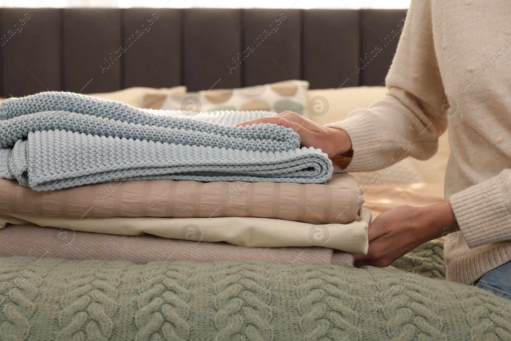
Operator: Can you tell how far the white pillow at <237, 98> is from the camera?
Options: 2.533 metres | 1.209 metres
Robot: 1.209 metres
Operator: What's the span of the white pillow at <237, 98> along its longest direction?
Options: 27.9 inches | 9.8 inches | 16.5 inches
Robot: 16.5 inches
